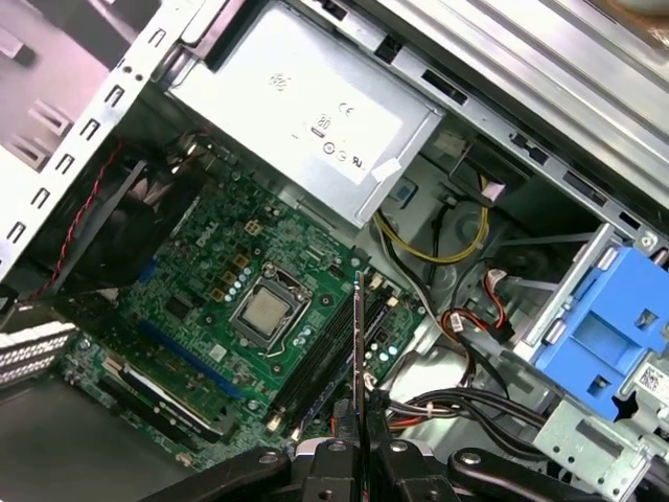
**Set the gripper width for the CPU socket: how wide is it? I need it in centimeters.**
5.0cm.

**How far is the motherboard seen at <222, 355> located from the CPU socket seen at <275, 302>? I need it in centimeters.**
6.8cm.

